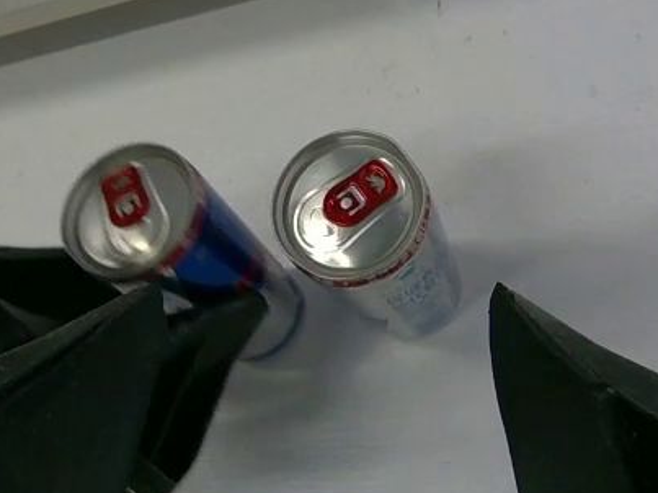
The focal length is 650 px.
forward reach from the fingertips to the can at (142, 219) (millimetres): 60
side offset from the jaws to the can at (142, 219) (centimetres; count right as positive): -6
